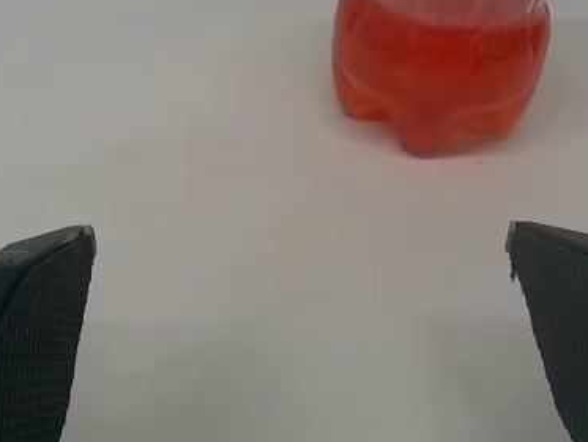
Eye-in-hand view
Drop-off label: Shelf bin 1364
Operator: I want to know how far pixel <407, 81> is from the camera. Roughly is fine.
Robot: Pixel <407, 81> sits about 172 millimeters away.
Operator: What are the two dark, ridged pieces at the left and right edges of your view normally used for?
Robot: Gripping objects
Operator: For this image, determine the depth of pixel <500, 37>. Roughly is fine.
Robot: Close to 166 millimeters.
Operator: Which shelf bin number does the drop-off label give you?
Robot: The label gives shelf bin 1364.
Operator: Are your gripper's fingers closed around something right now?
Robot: No, they're open and empty.
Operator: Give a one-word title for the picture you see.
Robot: Bottle
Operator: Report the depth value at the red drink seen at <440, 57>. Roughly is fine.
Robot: It's about 167 millimeters away.
